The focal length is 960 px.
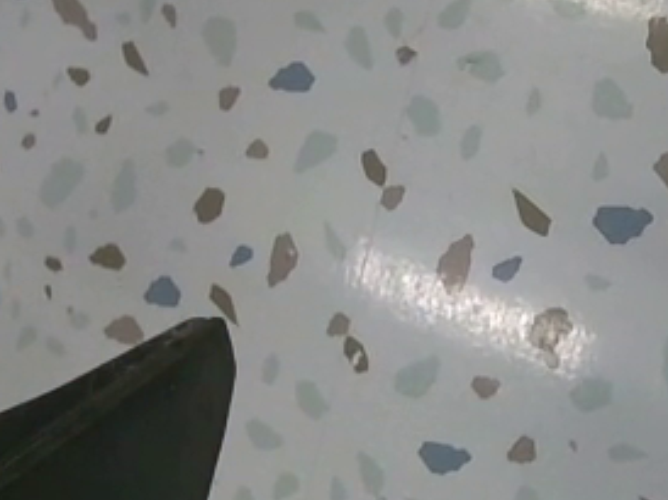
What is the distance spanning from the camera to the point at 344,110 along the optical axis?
0.346 metres

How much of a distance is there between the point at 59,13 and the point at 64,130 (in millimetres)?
49

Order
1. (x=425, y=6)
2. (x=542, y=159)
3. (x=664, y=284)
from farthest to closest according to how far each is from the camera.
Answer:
(x=425, y=6), (x=542, y=159), (x=664, y=284)

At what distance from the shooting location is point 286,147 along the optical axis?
1.186ft

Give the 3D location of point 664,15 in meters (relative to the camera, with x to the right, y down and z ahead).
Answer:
(0.100, -0.072, 0.279)

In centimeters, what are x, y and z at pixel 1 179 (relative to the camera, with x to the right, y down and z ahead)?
(-14.2, -3.1, 44.8)

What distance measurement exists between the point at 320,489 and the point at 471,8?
18.1 cm

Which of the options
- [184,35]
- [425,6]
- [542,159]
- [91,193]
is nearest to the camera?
[542,159]

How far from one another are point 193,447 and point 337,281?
8.45 inches

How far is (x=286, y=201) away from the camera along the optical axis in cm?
36.3

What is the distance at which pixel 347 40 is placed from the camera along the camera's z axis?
34.4 centimetres

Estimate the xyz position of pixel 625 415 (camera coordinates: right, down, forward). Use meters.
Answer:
(0.091, 0.052, 0.293)

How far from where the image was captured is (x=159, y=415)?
126 millimetres

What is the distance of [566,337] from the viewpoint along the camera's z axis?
30.3 cm

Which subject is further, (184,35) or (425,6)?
(184,35)

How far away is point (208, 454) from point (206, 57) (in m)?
0.260

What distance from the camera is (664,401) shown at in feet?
0.937

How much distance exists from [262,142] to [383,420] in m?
0.112

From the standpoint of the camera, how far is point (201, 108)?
383 millimetres

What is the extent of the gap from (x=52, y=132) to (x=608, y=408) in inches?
10.33

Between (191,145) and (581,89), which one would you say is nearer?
(581,89)

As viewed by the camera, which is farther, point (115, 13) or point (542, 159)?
point (115, 13)

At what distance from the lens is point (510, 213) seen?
31.2cm
